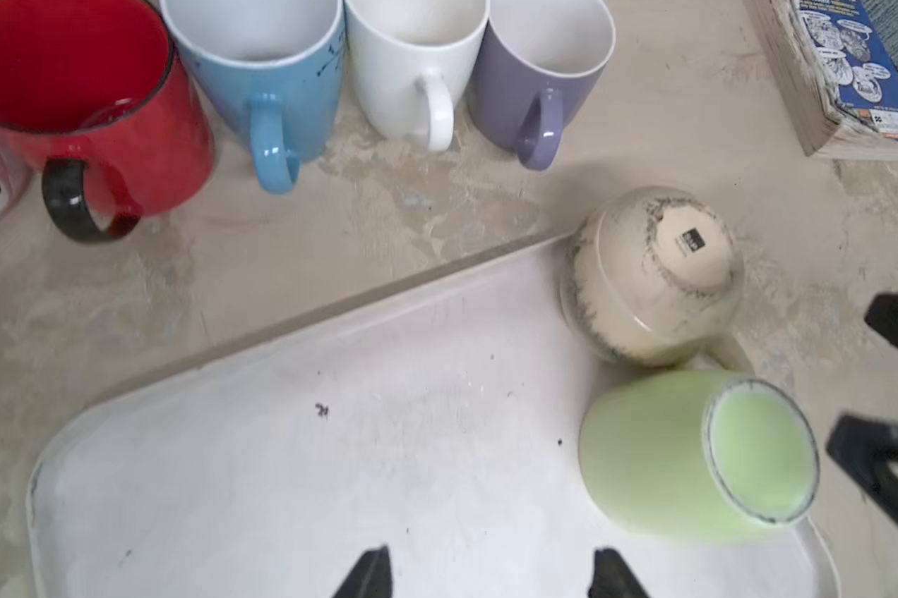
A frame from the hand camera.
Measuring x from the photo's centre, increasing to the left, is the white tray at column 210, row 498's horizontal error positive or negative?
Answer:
positive
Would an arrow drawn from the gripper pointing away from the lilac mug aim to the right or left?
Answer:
left
